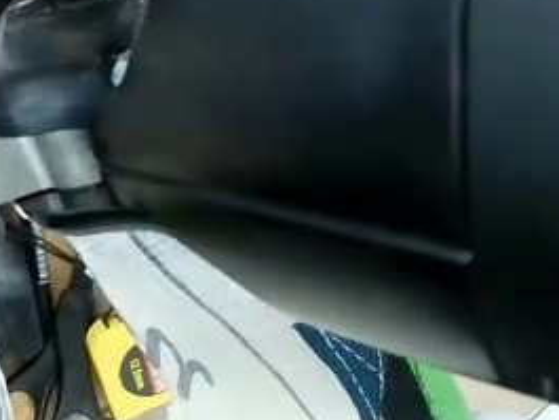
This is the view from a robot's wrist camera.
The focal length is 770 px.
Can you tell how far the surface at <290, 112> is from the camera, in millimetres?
About 64 mm.

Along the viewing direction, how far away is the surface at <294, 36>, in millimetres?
61 mm, roughly.

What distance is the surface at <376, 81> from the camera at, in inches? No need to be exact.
It's about 2 in away.

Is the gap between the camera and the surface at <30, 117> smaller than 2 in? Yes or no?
no

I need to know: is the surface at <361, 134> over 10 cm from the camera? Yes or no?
no

